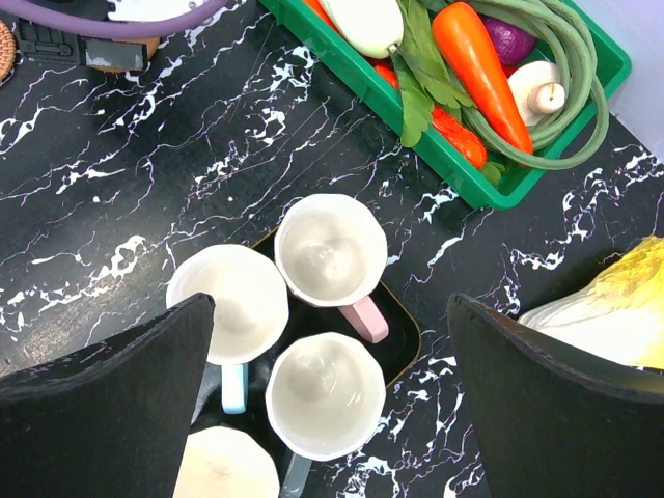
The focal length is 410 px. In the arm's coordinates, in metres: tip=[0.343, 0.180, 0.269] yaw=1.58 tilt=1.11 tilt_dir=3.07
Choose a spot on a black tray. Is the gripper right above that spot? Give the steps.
Black tray: at (395, 353)
Spot straight below the gripper: (294, 333)
Offset right in the image ~ 0.100 m
Offset up in the image ~ -0.019 m
Image right, in the arm's axes = (cos(yaw), sin(yaw)) = (cos(1.58), sin(1.58)) = (-0.009, 1.000)
Image up, in the arm's axes = (-sin(yaw), cos(yaw)) = (-1.000, -0.009)
Move = offset right * image right + offset up * image up = 0.100 * (-0.009, 1.000) + (-0.019) * (-1.000, -0.009) = (0.018, 0.100) m
Target = tip + move = (0.343, 0.180) + (0.018, 0.100) = (0.361, 0.280) m
Distance to move = sqrt(0.018**2 + 0.100**2) = 0.102 m
Lined up (within 0.02 m)? 0.102 >= 0.02, so no
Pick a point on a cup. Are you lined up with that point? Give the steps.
Cup: at (330, 243)
Spot straight below the gripper: (294, 333)
Offset right in the image ~ 0.022 m
Offset up in the image ~ 0.065 m
Image right, in the arm's axes = (cos(yaw), sin(yaw)) = (cos(1.58), sin(1.58)) = (-0.009, 1.000)
Image up, in the arm's axes = (-sin(yaw), cos(yaw)) = (-1.000, -0.009)
Move = offset right * image right + offset up * image up = 0.022 * (-0.009, 1.000) + 0.065 * (-1.000, -0.009) = (-0.065, 0.021) m
Target = tip + move = (0.343, 0.180) + (-0.065, 0.021) = (0.278, 0.201) m
Distance to move = sqrt((-0.065)**2 + 0.021**2) = 0.068 m
Lined up (within 0.02 m)? 0.068 >= 0.02, so no
